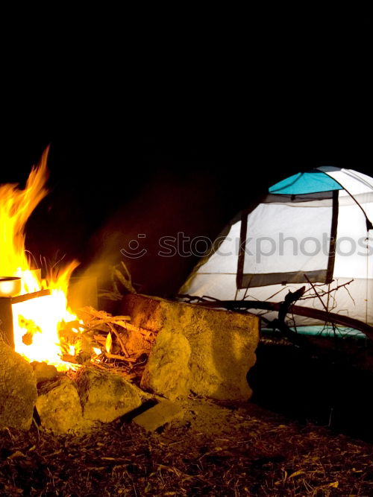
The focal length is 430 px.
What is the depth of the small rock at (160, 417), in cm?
299.8
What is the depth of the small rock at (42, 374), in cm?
311.9
